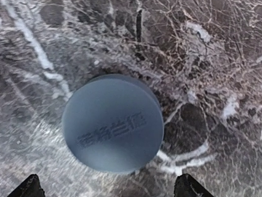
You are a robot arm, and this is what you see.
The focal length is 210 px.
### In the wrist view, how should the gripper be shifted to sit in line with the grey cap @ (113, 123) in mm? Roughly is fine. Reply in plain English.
The offset is 2 millimetres to the right and 26 millimetres up.

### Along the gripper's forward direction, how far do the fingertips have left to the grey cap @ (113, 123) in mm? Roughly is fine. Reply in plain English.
The grey cap @ (113, 123) is 18 millimetres ahead.

